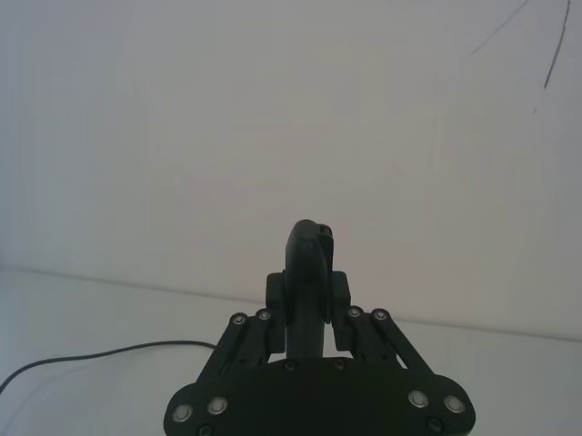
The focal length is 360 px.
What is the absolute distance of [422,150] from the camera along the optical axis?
1.390ft

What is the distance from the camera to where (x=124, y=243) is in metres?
0.613

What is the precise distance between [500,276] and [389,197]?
0.176 meters

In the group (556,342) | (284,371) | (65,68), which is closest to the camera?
(284,371)

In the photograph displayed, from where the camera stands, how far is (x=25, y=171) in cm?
61.0

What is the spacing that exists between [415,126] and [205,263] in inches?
14.83

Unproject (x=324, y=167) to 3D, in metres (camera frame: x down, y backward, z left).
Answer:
(-0.065, -0.462, -0.041)

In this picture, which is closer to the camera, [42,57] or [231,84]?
[231,84]

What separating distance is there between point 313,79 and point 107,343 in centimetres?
43.6

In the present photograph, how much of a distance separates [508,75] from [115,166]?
542 mm

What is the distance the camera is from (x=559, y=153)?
39.0 centimetres

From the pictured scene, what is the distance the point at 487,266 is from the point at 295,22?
1.253 ft

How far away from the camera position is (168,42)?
17.91 inches

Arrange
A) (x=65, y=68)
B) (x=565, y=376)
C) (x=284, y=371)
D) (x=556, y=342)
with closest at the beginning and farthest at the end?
1. (x=284, y=371)
2. (x=565, y=376)
3. (x=556, y=342)
4. (x=65, y=68)

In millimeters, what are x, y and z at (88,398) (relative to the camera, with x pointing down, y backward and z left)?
(197, -386, 223)

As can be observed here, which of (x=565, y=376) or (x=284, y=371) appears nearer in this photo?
(x=284, y=371)

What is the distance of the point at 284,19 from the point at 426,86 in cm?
18.0

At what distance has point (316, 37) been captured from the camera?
1.336ft

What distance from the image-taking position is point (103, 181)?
0.571 m

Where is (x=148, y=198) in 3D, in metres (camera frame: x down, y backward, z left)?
(-0.031, -0.560, 0.227)

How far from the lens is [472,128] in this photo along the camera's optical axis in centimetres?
40.2

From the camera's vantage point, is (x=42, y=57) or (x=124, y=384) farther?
(x=42, y=57)

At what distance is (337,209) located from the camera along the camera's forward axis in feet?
1.571
